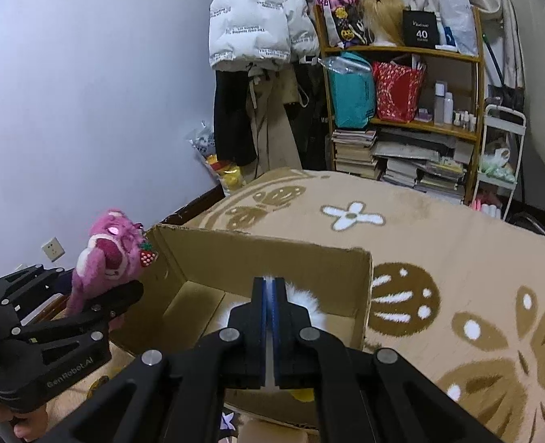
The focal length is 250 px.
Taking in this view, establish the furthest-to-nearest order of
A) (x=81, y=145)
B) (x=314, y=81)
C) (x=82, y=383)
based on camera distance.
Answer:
1. (x=314, y=81)
2. (x=81, y=145)
3. (x=82, y=383)

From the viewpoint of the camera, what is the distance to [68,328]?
0.099 meters

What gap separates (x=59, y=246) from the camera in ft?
2.625

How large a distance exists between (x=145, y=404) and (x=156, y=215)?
50.14 inches

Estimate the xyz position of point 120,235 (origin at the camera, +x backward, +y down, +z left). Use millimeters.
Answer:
(-151, 10, 106)

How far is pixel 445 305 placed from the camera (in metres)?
0.242

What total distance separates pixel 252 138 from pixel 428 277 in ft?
3.271

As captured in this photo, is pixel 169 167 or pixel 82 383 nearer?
pixel 82 383

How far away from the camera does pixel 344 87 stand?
0.879 metres

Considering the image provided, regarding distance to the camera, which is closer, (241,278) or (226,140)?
(241,278)

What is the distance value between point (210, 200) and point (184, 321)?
1171mm

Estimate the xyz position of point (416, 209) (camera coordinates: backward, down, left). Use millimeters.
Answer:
(-405, -22, -266)

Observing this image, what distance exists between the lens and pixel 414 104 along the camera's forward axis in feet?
2.736

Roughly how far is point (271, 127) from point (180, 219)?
2.221ft

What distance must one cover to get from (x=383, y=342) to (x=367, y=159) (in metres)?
0.968

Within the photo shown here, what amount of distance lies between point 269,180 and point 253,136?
0.584m

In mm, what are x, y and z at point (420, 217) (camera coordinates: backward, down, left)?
(-386, -8, -261)

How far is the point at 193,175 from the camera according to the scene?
1279 millimetres

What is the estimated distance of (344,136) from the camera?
103.8cm

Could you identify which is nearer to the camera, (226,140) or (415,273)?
(415,273)

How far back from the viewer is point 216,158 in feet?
3.814

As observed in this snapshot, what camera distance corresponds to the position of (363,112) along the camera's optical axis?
93.0cm

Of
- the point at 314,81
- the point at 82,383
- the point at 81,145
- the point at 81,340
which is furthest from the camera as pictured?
the point at 314,81
